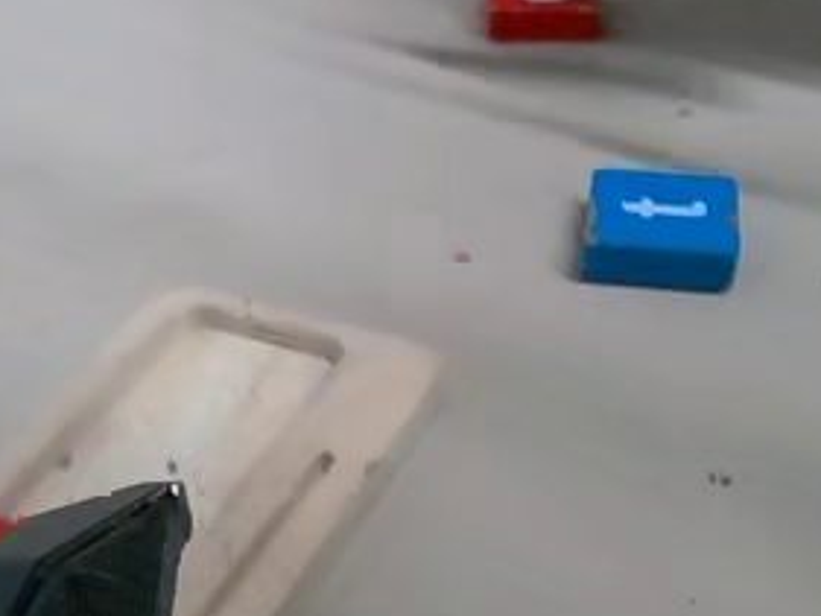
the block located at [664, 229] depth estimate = 23.1 centimetres
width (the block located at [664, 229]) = 3.1 centimetres
